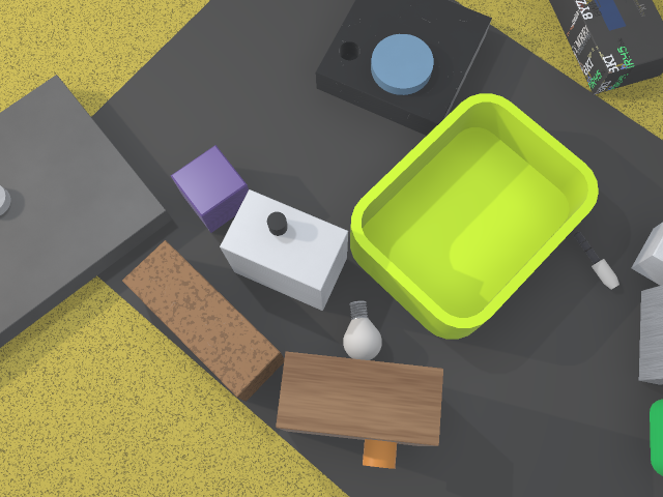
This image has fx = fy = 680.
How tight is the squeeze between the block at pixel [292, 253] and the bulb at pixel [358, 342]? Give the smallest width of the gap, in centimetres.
about 1.9 cm

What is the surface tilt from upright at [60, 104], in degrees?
about 90°

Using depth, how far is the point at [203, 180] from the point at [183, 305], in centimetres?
about 10.5 cm

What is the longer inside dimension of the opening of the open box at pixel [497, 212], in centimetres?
about 16.0 cm

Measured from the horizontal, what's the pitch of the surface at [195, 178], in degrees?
about 0°

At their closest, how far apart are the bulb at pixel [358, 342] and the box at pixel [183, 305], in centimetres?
about 4.8 cm

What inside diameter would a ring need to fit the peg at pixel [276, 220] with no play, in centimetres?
about 1.4 cm

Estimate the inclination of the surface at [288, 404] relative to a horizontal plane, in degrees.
about 0°

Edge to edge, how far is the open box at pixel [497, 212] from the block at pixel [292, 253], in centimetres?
about 0.5 cm

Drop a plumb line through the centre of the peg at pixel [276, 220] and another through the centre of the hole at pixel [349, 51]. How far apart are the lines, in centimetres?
about 18.7 cm

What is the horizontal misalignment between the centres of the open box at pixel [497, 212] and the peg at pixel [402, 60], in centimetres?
about 14.6 cm

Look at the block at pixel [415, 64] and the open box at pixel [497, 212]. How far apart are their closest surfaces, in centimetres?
about 0.4 cm

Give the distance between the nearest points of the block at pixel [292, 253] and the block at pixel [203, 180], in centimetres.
about 1.6 cm

